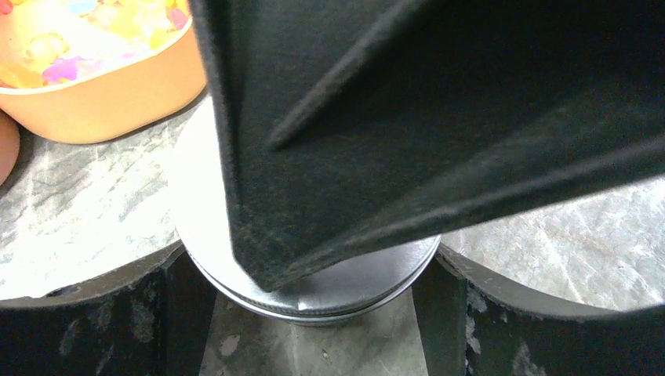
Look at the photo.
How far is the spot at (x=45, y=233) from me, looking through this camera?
Approximately 0.149 meters.
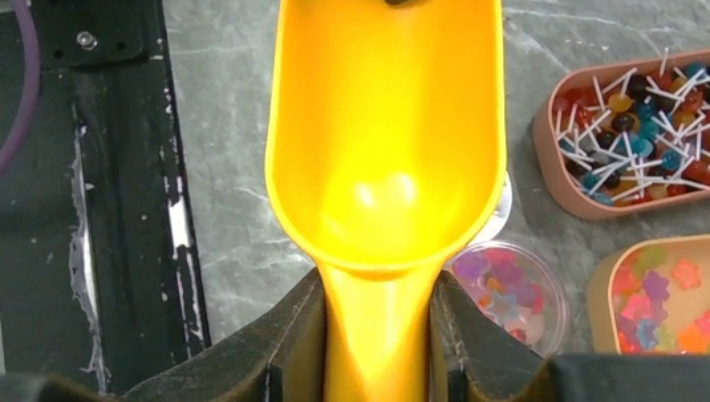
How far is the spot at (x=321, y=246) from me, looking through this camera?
Approximately 0.136 meters.
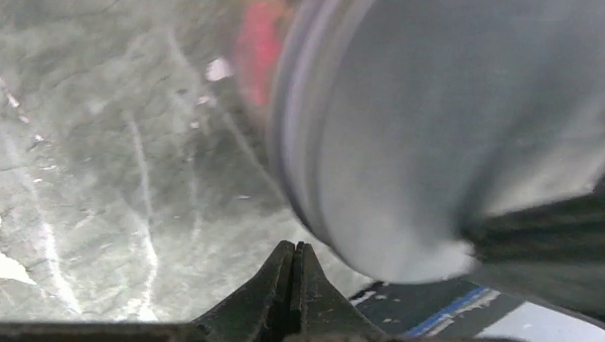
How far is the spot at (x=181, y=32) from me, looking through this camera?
Approximately 0.116 meters.
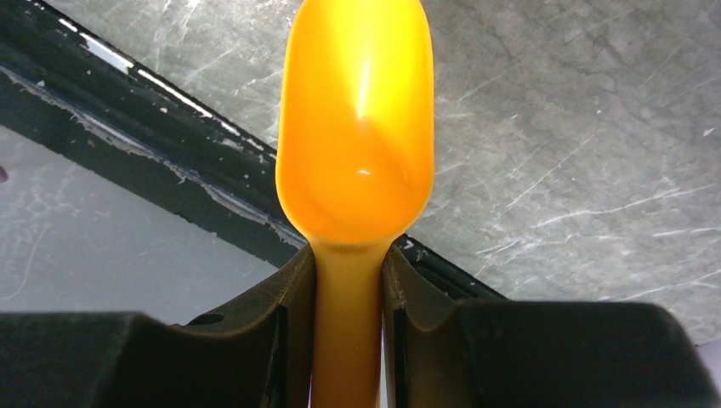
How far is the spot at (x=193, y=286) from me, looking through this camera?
Approximately 0.407 meters.
